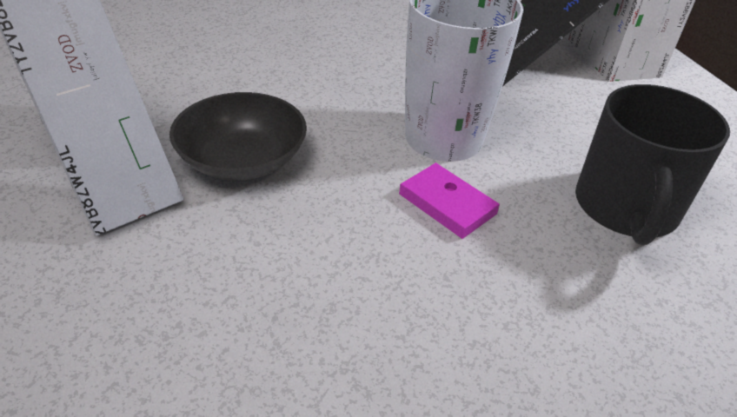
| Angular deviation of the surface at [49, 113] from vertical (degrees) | 37° |
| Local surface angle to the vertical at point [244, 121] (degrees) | 47° |
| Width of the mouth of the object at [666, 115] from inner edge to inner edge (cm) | 7.8 cm |
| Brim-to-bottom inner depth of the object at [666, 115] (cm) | 7.8 cm |
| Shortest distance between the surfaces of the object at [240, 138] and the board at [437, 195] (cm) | 8.1 cm |
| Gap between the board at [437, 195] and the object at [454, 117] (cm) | 1.6 cm |
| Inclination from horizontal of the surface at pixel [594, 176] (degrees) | 89° |
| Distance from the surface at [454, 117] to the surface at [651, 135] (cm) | 15.6 cm |
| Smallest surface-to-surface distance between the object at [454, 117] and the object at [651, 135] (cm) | 7.6 cm |
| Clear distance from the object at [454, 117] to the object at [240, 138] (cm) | 8.3 cm |
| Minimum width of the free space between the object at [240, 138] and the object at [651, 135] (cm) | 21.4 cm |
